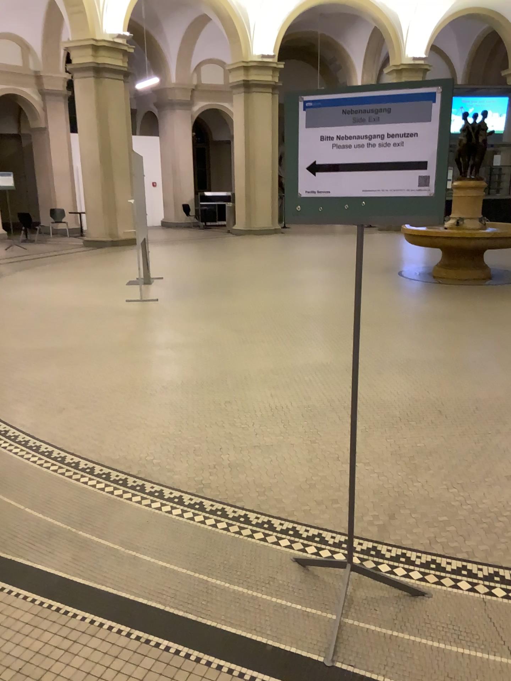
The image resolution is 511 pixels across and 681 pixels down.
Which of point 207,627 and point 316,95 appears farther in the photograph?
point 207,627

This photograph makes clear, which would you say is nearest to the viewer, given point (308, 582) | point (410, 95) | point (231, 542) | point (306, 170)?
point (410, 95)

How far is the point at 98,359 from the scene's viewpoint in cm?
498

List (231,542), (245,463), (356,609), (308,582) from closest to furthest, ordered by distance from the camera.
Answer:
(356,609), (308,582), (231,542), (245,463)

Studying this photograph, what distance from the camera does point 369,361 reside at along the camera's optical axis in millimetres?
4871

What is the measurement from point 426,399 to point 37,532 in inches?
107

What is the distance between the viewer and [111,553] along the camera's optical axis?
2.43 meters

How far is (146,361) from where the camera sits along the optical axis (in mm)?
4895

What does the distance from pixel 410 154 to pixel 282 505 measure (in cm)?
180

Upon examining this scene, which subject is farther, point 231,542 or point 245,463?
point 245,463

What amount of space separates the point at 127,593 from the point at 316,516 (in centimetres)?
95

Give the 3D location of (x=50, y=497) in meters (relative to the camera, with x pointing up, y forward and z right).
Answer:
(-0.84, 2.88, -1.04)

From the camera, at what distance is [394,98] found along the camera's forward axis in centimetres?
165

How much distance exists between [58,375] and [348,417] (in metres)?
3.02

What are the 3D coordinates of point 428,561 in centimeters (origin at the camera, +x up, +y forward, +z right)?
(-95, 234, 72)

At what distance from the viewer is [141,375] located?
459cm

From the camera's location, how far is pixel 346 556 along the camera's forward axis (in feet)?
7.52

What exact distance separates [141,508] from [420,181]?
6.57 feet

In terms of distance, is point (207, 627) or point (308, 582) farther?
point (308, 582)

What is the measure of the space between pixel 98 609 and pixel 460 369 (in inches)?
138

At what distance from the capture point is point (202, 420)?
376cm

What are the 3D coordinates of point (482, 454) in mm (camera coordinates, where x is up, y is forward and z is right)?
(-703, 3262, 1310)

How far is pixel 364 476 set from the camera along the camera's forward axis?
3.03 meters
